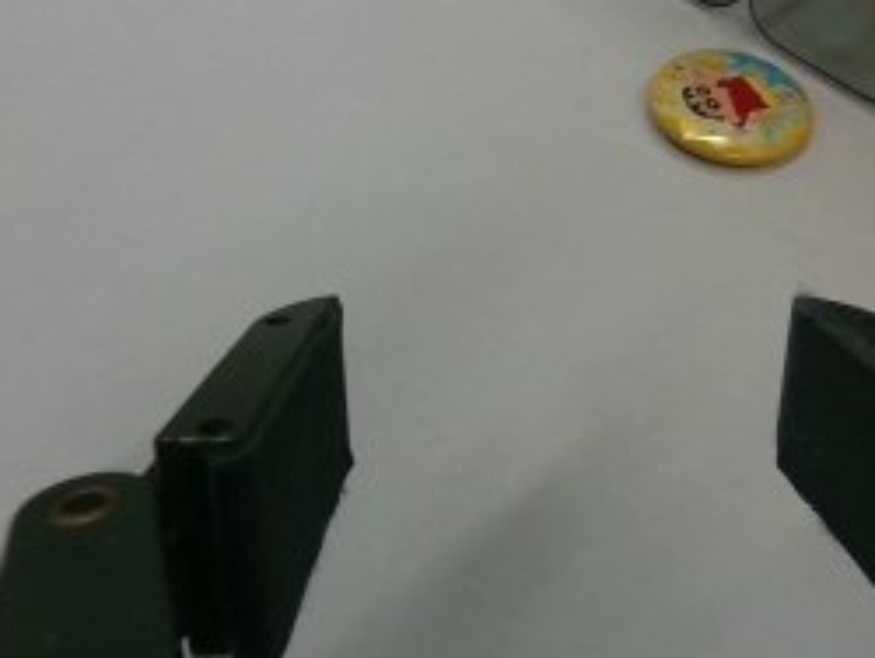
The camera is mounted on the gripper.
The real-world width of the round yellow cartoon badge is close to 1.7 inches.
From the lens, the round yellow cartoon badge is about 7.9 inches away.
